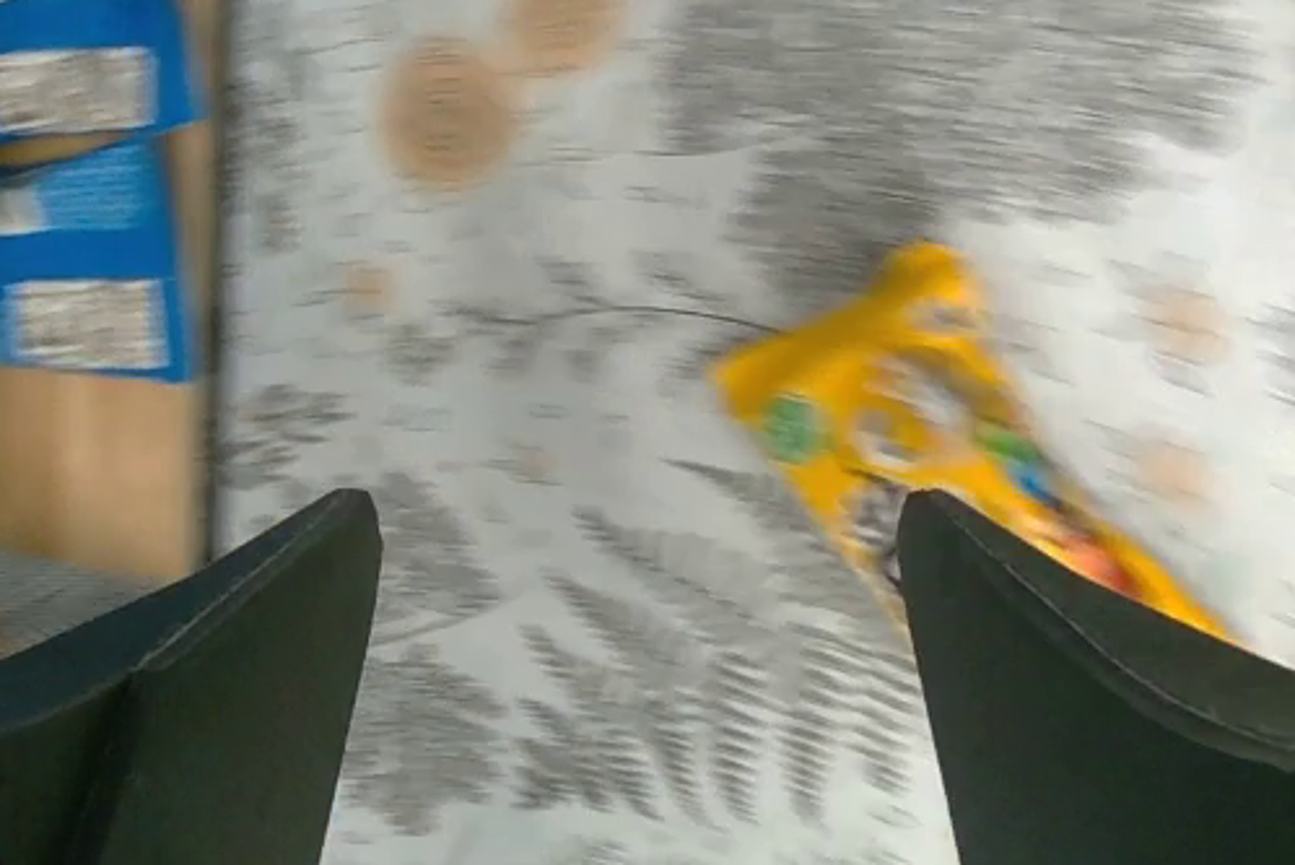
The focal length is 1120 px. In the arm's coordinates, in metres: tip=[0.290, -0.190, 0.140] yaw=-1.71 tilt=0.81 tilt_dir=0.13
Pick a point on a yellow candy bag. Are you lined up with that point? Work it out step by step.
Yellow candy bag: pixel (870, 398)
Going straight down, the gripper lands at: (782, 395)
Gap right in the image ≈ 0.020 m
Gap up in the image ≈ 0.001 m
Image right, in the arm's axes = (cos(yaw), sin(yaw)) = (cos(-1.71), sin(-1.71)) = (-0.139, -0.990)
Image up, in the arm's axes = (-sin(yaw), cos(yaw)) = (0.990, -0.139)
Move = gap right × image right + gap up × image up = 0.020 × (-0.139, -0.990) + 0.001 × (0.990, -0.139) = (-0.002, -0.020) m
New position = tip + move = (0.290, -0.190) + (-0.002, -0.020) = (0.288, -0.210) m
Length of the move = √((-0.002)² + (-0.020)²) = 0.02010 m
Lined up (within 0.02 m)? 0.02010 ≥ 0.02, so no
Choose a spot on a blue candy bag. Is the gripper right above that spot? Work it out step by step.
Blue candy bag: pixel (1, 268)
Going straight down, the gripper lands at: (782, 395)
Gap right in the image ≈ -0.214 m
Gap up in the image ≈ 0.028 m
Image right, in the arm's axes = (cos(yaw), sin(yaw)) = (cos(-1.71), sin(-1.71)) = (-0.139, -0.990)
Image up, in the arm's axes = (-sin(yaw), cos(yaw)) = (0.990, -0.139)
Move = gap right × image right + gap up × image up = -0.214 × (-0.139, -0.990) + 0.028 × (0.990, -0.139) = (0.057, 0.208) m
New position = tip + move = (0.290, -0.190) + (0.057, 0.208) = (0.347, 0.018) m
Length of the move = √(0.057² + 0.208²) = 0.216 m
Lined up (within 0.02 m)? 0.216 ≥ 0.02, so no
